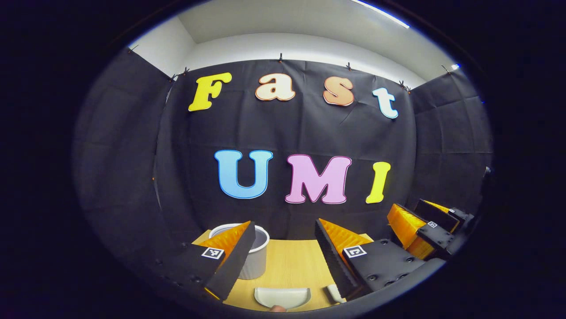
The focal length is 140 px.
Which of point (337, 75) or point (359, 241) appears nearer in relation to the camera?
point (359, 241)

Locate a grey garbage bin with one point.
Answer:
(261,261)

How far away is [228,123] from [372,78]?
0.76 m

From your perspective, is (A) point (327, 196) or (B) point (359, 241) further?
(A) point (327, 196)

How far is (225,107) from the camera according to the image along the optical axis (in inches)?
20.78

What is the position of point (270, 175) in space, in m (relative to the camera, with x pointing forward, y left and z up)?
(0.541, 0.045, -0.057)

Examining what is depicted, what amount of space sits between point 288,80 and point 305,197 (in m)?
0.55

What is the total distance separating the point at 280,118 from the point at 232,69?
390 mm

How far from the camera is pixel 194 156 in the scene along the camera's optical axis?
0.56 metres

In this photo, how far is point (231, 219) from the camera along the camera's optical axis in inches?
22.46

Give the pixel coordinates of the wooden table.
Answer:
(288,265)

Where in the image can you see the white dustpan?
(283, 297)

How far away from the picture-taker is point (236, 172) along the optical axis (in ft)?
1.79

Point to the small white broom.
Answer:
(332, 293)

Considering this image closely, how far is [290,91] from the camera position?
0.51m

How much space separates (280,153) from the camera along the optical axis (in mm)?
534

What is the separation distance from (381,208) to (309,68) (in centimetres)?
81.9

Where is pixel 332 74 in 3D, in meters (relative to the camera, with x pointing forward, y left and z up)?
(0.500, -0.228, 0.452)

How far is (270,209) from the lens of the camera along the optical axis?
55.5 cm

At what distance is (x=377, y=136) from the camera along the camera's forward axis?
0.51 meters
